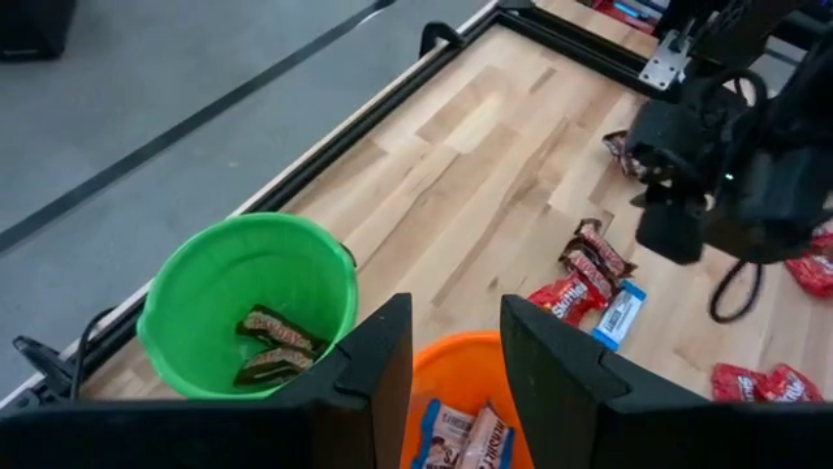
Assuming the orange bucket @ 454,358 stays put, should the green bucket @ 195,287 be carried down or up in the picture to reach it?
Answer: down
In this image, would the green bucket @ 195,287 be right or left of the orange bucket @ 454,358?
Answer: left
